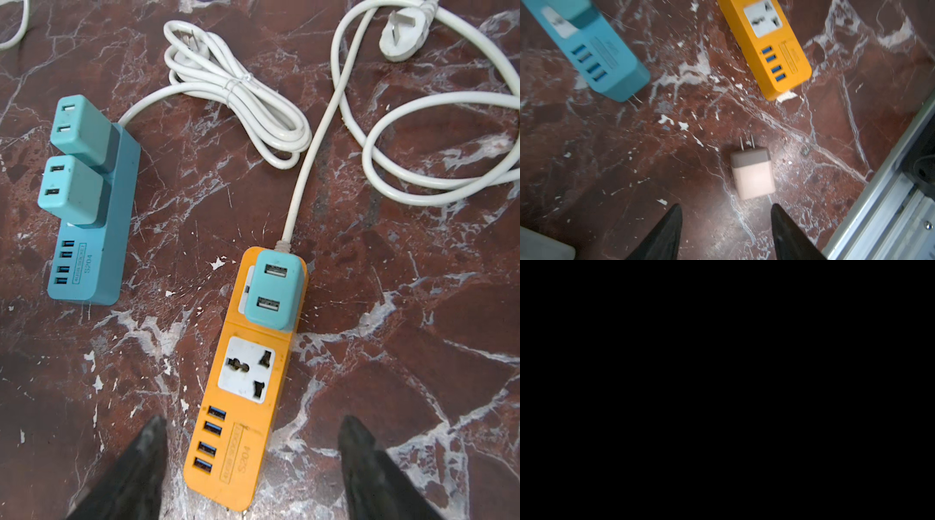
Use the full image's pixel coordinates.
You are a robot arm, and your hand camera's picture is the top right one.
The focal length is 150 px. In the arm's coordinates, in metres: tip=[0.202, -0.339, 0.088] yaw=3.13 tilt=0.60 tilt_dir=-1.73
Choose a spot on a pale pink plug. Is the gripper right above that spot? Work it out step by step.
Pale pink plug: at (752, 173)
Spot straight below the gripper: (720, 183)
Gap right in the picture ≈ 0.031 m
Gap up in the picture ≈ 0.014 m
Picture right, in the arm's axes = (cos(yaw), sin(yaw)) = (cos(3.13), sin(3.13)) = (-1.000, 0.012)
Picture up, in the arm's axes = (-sin(yaw), cos(yaw)) = (-0.012, -1.000)
Move = gap right × picture right + gap up × picture up = 0.031 × (-1.000, 0.012) + 0.014 × (-0.012, -1.000) = (-0.031, -0.014) m
New position = tip + move = (0.202, -0.339) + (-0.031, -0.014) = (0.171, -0.353) m
Distance to move = √((-0.031)² + (-0.014)²) = 0.034 m
Lined up (within 0.02 m)? 0.034 ≥ 0.02, so no
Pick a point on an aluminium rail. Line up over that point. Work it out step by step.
Aluminium rail: at (879, 202)
Spot straight below the gripper: (720, 183)
Gap right in the picture ≈ 0.206 m
Gap up in the picture ≈ -0.028 m
Picture right, in the arm's axes = (cos(yaw), sin(yaw)) = (cos(3.13), sin(3.13)) = (-1.000, 0.012)
Picture up, in the arm's axes = (-sin(yaw), cos(yaw)) = (-0.012, -1.000)
Move = gap right × picture right + gap up × picture up = 0.206 × (-1.000, 0.012) + (-0.028) × (-0.012, -1.000) = (-0.206, 0.030) m
New position = tip + move = (0.202, -0.339) + (-0.206, 0.030) = (-0.004, -0.309) m
Distance to move = √((-0.206)² + 0.030²) = 0.208 m
Lined up before moving (within 0.02 m)? 0.208 ≥ 0.02, so no
